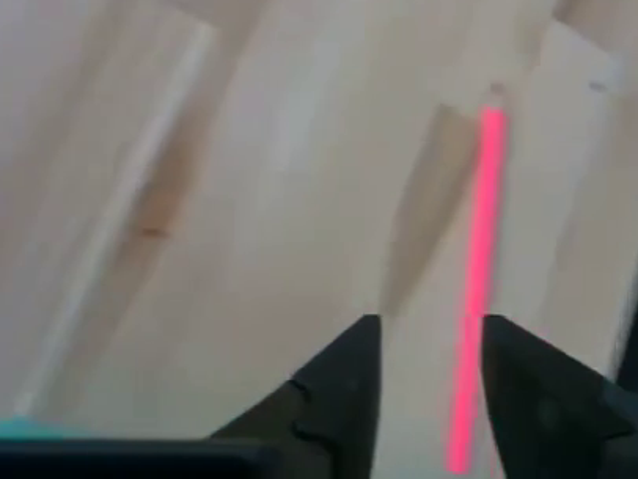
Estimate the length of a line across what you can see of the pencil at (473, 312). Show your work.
Physical size ≈ 16.6 cm
Edges: (457, 473), (495, 108)
Size in pixels = √((495 - 457)² + (473 - 108)²) = 367 px
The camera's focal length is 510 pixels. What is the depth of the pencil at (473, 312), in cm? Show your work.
Depth = focal length · physical size / size in pixels = 510 · 16.6 / 367 = 23.1 cm
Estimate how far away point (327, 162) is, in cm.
21.0
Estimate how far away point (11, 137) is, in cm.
17.4
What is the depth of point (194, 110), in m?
0.19
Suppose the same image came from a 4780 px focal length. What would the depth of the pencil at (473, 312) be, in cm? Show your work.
Depth = focal length · physical size / size in pixels = 4780 · 16.6 / 367 = 216.2 cm
